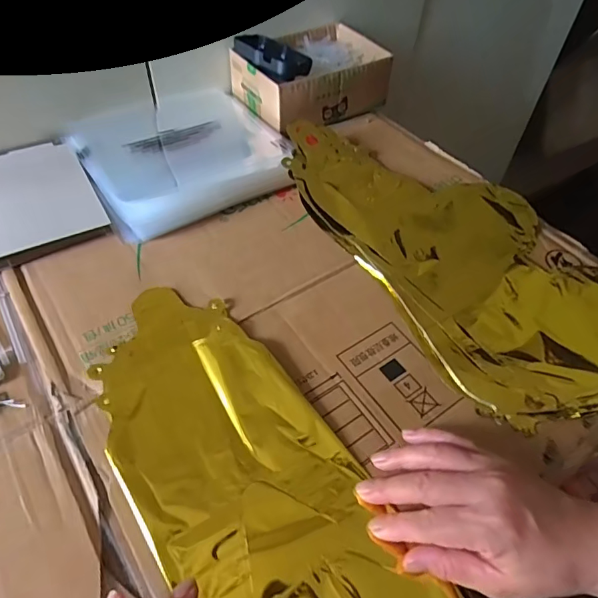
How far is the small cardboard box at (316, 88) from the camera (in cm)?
63.7
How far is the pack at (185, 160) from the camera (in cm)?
56.0
